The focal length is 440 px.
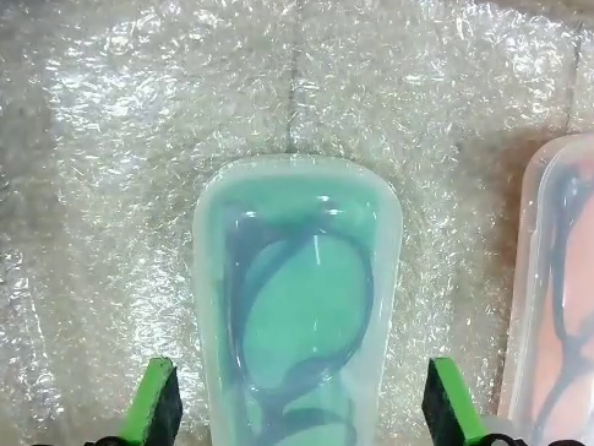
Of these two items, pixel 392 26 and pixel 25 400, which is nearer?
pixel 392 26

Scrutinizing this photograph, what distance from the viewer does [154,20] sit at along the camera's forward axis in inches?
4.73

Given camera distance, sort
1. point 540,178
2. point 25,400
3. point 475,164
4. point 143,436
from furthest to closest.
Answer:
point 25,400, point 475,164, point 540,178, point 143,436

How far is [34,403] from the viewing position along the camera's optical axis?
16.6 cm

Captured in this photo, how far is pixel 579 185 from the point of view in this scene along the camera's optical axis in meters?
0.119

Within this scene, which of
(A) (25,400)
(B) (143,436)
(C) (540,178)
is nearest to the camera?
(B) (143,436)

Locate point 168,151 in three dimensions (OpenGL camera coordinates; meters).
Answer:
(-0.042, 0.024, -0.141)

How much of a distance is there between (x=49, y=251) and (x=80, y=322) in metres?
0.031

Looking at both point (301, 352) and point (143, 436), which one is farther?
point (301, 352)

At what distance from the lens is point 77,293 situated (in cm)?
15.8

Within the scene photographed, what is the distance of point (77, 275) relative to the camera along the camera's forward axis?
0.510 feet

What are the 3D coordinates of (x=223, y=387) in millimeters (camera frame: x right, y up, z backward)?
(-25, -55, -140)

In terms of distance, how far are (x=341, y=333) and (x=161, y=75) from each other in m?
0.100

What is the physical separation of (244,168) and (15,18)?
9.1 centimetres

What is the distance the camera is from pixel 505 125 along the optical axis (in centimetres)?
13.6

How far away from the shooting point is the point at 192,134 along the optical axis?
13.9 centimetres

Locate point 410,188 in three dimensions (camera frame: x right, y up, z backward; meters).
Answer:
(0.038, 0.012, -0.144)

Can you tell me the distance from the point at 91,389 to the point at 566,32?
0.758 ft

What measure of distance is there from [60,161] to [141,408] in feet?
0.295

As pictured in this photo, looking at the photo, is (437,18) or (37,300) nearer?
(437,18)

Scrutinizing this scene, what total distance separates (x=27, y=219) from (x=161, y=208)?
0.181ft

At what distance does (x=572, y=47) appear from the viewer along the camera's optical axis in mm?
120

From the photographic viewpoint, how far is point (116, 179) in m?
0.144
